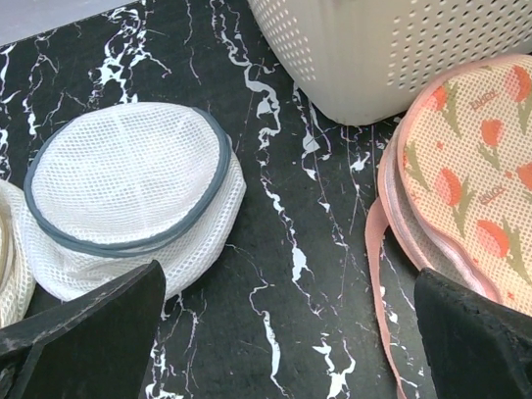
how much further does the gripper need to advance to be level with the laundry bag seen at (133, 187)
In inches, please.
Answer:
About 6.5 inches, forward only.
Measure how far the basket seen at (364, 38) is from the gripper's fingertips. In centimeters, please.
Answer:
Distance is 18.7 centimeters.
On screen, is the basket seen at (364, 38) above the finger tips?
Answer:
Yes.
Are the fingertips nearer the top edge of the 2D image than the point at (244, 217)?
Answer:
No.
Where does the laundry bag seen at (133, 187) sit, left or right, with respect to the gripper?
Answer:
It's left for the laundry bag seen at (133, 187).
